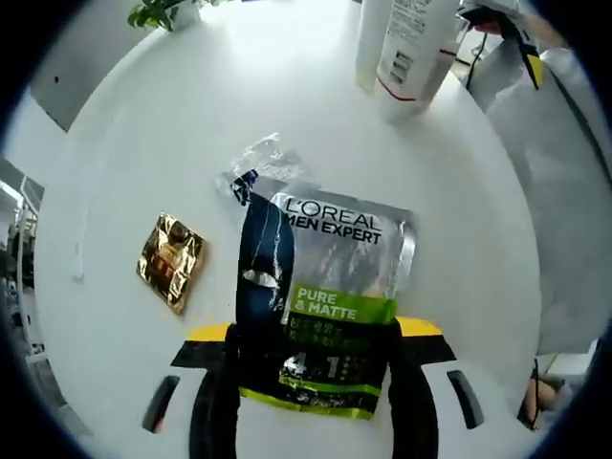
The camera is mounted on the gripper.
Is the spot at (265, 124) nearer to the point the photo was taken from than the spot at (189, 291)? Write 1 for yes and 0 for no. 0
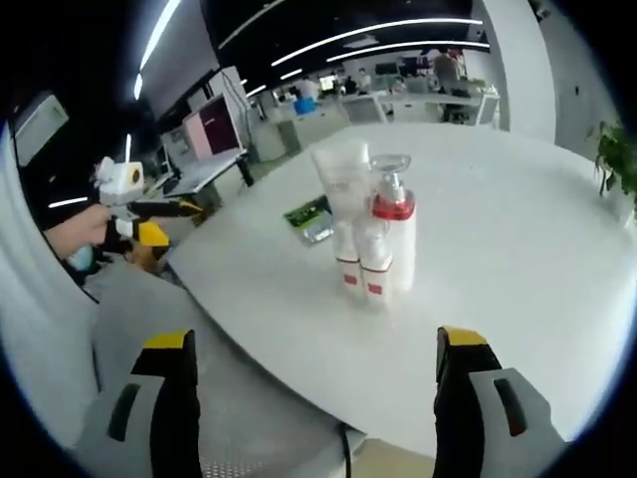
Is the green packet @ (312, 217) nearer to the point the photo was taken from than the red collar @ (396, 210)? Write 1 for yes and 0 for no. 0
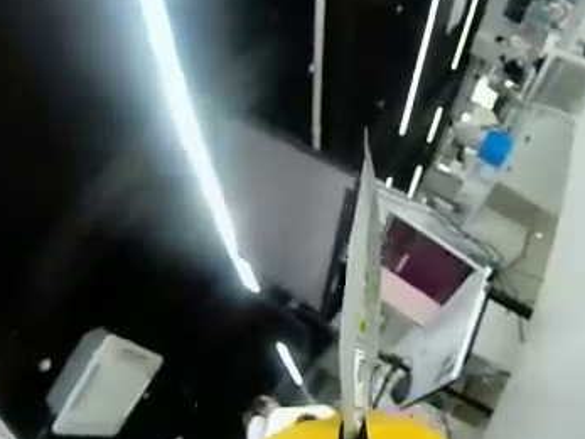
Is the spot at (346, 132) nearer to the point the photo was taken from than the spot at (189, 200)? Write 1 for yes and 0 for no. 0
